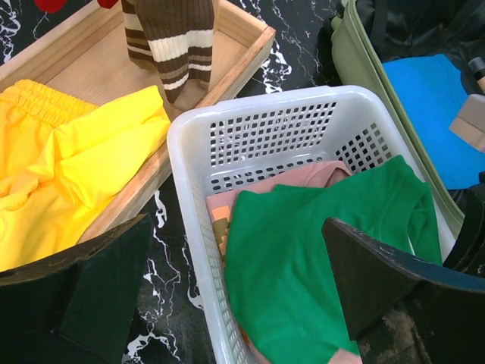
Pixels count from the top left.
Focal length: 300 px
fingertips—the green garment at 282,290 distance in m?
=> 0.162
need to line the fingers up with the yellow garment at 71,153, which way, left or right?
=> left
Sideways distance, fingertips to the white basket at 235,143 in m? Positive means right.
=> -0.010
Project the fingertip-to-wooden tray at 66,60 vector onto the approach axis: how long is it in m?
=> 0.322
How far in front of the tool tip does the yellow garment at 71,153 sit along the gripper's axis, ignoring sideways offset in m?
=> 0.142
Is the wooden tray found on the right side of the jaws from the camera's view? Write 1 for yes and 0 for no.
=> 0
